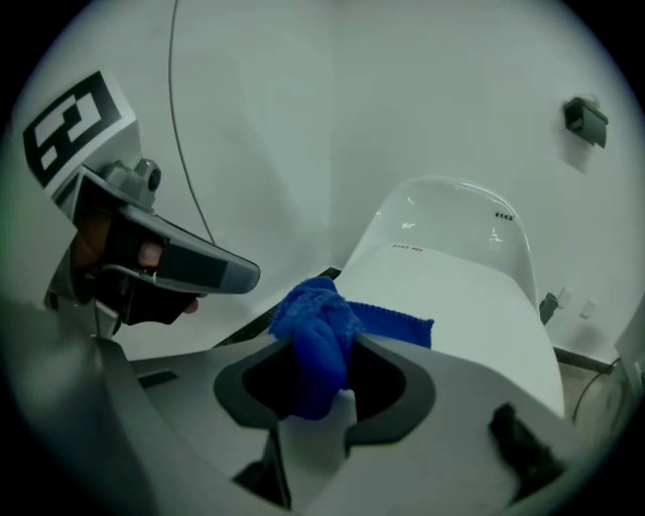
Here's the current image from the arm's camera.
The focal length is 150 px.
Could you estimate how far pixel (369, 235) is from the camera, in centimeters? Answer: 33.8
Depth to the white wall seen at (263, 121), please. In centimeters, please. Answer: 39.7
distance from the blue cloth seen at (318, 328) to the white wall seen at (263, 121), in centimeters? Answer: 63.1
The blue cloth seen at (318, 328) is how far from the camera, in centimeters? Answer: 8.4
Depth estimate for pixel (315, 359), please. In centimeters, please. Answer: 7.4
